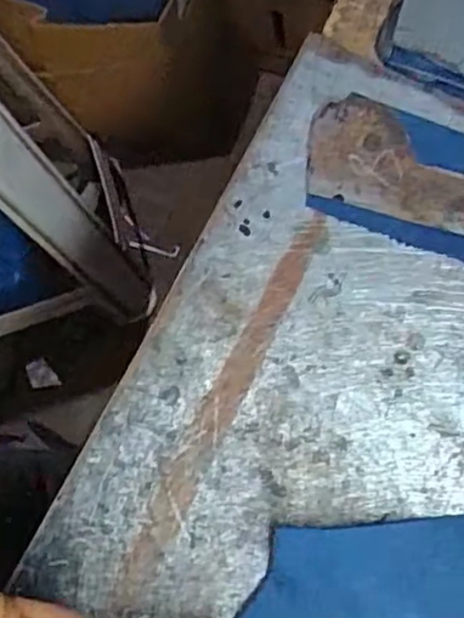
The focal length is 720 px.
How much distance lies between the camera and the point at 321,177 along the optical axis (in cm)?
39.9

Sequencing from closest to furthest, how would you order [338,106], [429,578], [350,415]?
[429,578], [350,415], [338,106]

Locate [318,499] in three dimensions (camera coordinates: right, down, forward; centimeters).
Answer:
(4.3, 9.4, 35.2)

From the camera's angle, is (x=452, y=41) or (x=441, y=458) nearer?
(x=441, y=458)

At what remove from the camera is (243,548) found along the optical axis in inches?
13.72

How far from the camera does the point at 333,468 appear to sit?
1.168 ft

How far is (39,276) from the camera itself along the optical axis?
48.63 inches

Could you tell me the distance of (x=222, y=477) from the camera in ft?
1.178

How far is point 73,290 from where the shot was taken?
47.11 inches

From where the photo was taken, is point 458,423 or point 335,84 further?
point 335,84

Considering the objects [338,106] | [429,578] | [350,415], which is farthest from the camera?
[338,106]

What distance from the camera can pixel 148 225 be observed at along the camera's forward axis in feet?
5.000

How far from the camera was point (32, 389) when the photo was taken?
1.340 metres

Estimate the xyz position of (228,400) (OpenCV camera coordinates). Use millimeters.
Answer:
(-1, 47, 372)

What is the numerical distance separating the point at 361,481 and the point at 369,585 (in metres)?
0.049

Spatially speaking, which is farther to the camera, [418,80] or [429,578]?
[418,80]

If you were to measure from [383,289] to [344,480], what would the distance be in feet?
0.339

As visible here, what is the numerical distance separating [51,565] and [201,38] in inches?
49.41

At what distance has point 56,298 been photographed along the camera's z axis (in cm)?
121.2

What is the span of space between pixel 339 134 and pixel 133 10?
1.115 metres

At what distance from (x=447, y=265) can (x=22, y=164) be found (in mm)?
721

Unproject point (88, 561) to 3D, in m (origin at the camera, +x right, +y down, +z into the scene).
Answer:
(-0.069, 0.121, 0.349)
